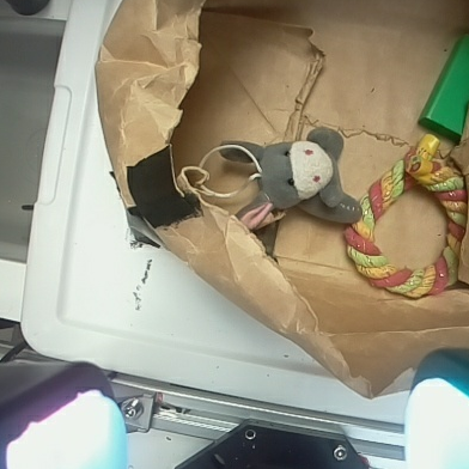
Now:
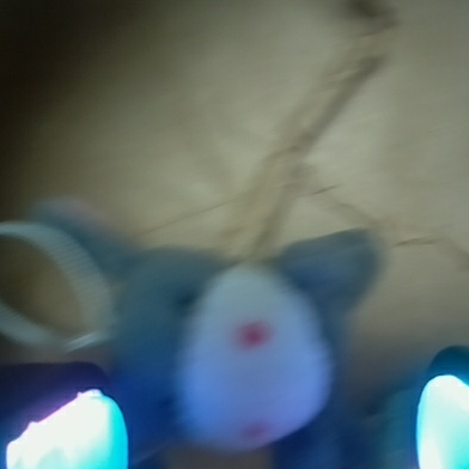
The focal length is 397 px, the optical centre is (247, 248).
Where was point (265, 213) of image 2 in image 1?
[293, 137]
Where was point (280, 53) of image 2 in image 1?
[284, 75]
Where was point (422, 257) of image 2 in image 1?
[358, 139]
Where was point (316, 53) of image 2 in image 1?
[298, 72]
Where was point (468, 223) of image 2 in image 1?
[372, 121]
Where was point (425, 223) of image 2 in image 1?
[355, 126]
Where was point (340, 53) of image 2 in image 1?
[307, 70]
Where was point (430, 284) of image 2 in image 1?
[364, 149]
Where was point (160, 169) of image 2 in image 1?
[248, 130]
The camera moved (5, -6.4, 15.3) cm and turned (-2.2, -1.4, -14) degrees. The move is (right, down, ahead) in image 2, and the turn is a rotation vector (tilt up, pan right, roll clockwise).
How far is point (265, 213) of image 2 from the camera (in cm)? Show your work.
Match in image 1: (293, 137)
Lens distortion: small
With the camera's turn undone = (293, 137) rotated by (2.2, 1.4, 14) degrees = (331, 136)
Shift in y = 136 - 213 = -77 px
Pixels from centre = 136 - 248 = -112 px
Depth = (focal length × move down - pixels from centre × move ahead) / shift = (397 × (-6.4) - (-112) × 15.3) / (-77) = (-2540.8 - (-1713.6)) / (-77) = -827.2 / (-77) = 10.7 cm
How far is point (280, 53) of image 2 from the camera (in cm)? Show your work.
Match in image 1: (284, 75)
Lens distortion: small
With the camera's turn undone = (284, 75) rotated by (2.2, 1.4, 14) degrees = (338, 72)
Shift in x = 338 - 280 = 58 px
Pixels from centre = 338 - 247 = 91 px
Depth = (focal length × move right - pixels from centre × move ahead) / shift = (397 × 5 - 91 × 15.3) / 58 = (1985 - 1392.3) / 58 = 592.7 / 58 = 10.2 cm
